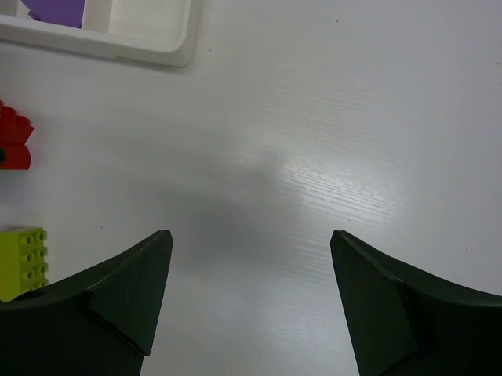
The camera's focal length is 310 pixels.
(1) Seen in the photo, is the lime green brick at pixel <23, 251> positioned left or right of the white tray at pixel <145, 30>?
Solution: Left.
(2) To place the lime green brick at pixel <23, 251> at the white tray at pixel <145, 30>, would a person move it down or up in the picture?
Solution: Up.
